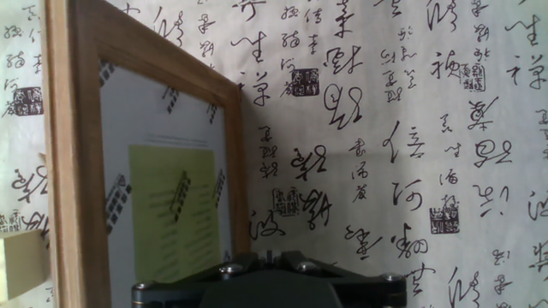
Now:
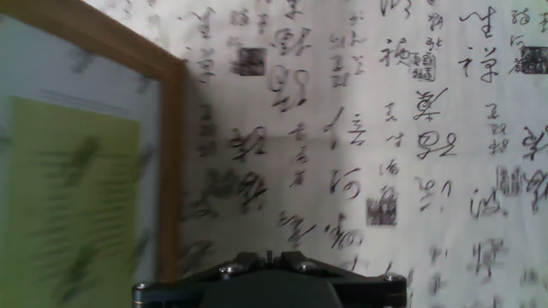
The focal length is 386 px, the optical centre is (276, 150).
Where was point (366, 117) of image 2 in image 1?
[423, 130]
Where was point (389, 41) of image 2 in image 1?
[438, 54]
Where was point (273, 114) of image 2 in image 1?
[330, 132]
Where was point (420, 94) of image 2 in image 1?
[473, 104]
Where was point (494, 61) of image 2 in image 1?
[541, 68]
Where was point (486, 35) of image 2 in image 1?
[532, 43]
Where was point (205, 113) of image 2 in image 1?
[264, 135]
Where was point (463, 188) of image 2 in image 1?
[520, 192]
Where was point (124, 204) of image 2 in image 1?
[210, 232]
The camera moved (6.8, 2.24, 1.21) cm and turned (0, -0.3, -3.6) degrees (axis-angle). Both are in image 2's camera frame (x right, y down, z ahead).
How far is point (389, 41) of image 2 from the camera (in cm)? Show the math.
Same point in image 1: (438, 54)
Lens distortion: small
Corrected for the turn = (438, 54) rotated by (0, 0.3, 3.6) degrees = (446, 64)
Shift in x = 446 - 389 = 57 px
Pixels from centre = 446 - 276 = 170 px
Depth = (focal length * move right - pixels from centre * move ahead) / shift = (386 * 6.8 - 170 * 1.21) / 57 = (2624.8 - 205.7) / 57 = 2419.1 / 57 = 42.4 cm
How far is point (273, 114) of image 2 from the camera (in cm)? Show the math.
Same point in image 1: (330, 132)
Lens distortion: small
Corrected for the turn = (330, 132) rotated by (0, 0.3, 3.6) degrees = (333, 135)
Shift in x = 333 - 273 = 60 px
Pixels from centre = 333 - 276 = 57 px
Depth = (focal length * move right - pixels from centre * move ahead) / shift = (386 * 6.8 - 57 * 1.21) / 60 = (2624.8 - 68.97) / 60 = 2555.83 / 60 = 42.6 cm
